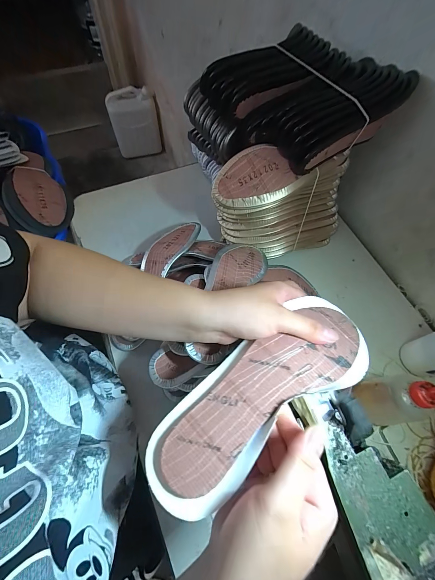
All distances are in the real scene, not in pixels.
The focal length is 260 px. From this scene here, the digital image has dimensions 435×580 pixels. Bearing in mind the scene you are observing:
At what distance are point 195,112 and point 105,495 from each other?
0.515 m

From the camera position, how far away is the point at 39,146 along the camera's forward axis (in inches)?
26.73

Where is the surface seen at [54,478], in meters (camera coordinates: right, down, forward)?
(-0.108, 0.124, 0.171)

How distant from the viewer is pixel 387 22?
1.111 ft

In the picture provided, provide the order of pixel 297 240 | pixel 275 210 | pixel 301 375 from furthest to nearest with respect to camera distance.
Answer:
pixel 297 240 > pixel 275 210 > pixel 301 375

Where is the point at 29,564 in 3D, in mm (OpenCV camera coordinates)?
(-98, 143, 135)

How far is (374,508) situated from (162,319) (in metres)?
0.230

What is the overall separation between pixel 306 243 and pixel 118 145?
5.083ft

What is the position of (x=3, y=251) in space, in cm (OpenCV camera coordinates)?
(-19.4, -3.5, 23.5)

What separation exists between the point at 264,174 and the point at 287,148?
3.9 cm

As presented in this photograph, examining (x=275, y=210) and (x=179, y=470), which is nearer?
(x=179, y=470)

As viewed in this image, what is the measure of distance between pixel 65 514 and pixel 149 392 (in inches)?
8.26

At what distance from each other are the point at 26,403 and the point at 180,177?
505 millimetres

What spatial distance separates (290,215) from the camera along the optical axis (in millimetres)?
423

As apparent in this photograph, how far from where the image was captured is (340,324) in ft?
0.905

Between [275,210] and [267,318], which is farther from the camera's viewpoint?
[275,210]

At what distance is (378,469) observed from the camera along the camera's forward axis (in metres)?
0.209

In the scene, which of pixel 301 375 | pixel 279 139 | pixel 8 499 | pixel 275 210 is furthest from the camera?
pixel 275 210

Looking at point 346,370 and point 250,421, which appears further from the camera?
point 346,370

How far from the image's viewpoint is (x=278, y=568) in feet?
0.491

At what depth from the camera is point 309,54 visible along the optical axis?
33.4cm

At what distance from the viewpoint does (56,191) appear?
0.505 m

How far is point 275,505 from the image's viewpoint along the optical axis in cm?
16.0
